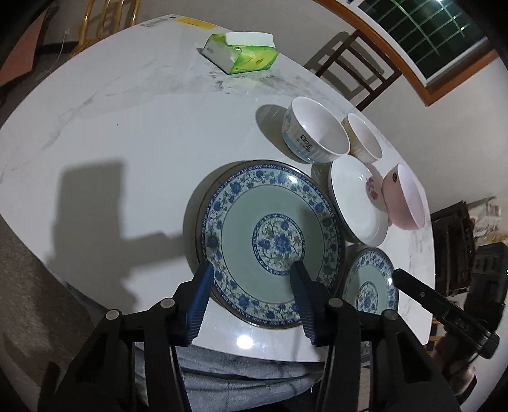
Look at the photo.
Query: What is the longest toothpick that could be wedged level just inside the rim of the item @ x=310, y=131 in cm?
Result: 10.9 cm
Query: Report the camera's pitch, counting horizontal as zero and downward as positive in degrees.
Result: 57°
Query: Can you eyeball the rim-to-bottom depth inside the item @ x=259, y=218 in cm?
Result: 1.6 cm
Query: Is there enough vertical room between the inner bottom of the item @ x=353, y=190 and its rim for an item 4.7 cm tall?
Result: no
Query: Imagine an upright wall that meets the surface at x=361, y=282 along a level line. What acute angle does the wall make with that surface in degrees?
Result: 87°
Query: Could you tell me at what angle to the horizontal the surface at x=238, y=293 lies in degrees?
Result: 27°
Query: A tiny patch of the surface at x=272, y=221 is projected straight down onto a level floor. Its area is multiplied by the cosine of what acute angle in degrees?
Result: 0°
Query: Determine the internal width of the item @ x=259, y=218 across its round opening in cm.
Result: 17.9 cm
